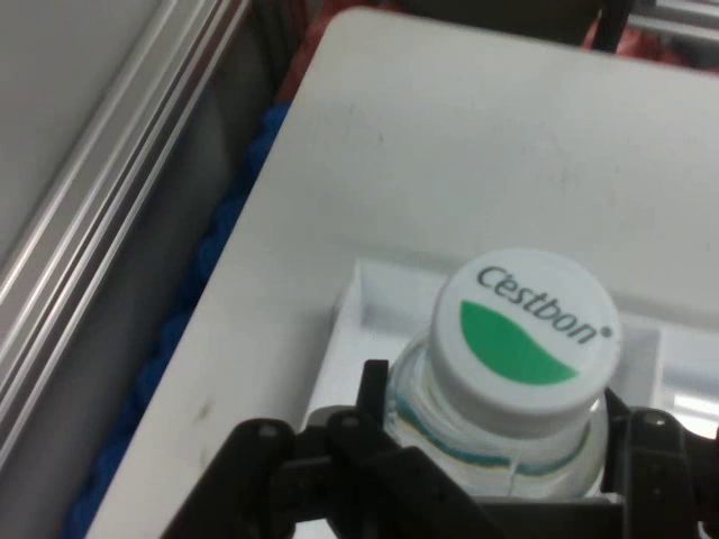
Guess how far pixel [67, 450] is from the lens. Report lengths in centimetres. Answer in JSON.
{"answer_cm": 58.2}

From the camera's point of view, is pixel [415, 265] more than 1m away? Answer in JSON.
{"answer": false}

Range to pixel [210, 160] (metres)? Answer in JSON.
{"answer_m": 0.738}

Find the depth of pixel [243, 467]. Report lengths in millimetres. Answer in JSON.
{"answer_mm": 117}

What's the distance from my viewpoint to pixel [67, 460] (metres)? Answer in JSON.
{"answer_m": 0.582}

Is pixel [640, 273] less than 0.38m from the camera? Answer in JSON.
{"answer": false}

